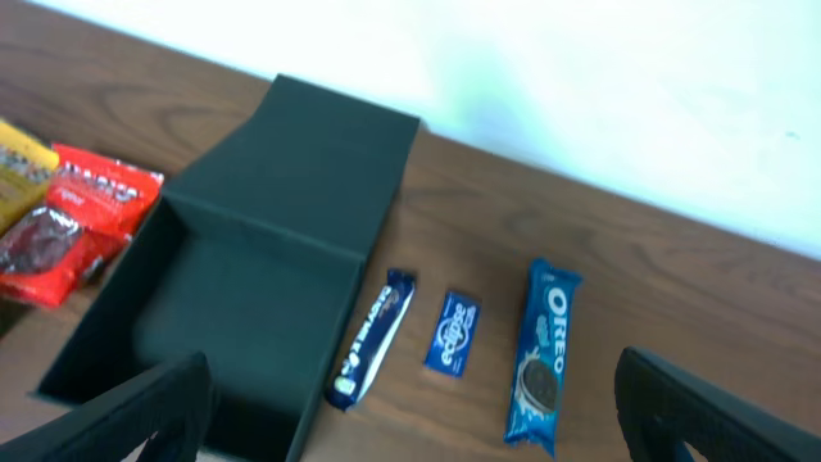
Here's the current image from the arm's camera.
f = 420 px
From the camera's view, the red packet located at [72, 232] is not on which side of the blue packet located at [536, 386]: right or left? right
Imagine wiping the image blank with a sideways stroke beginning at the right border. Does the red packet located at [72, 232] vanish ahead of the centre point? no
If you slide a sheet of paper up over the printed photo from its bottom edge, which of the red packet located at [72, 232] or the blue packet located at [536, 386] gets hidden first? the blue packet
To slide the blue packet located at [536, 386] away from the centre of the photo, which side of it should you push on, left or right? left
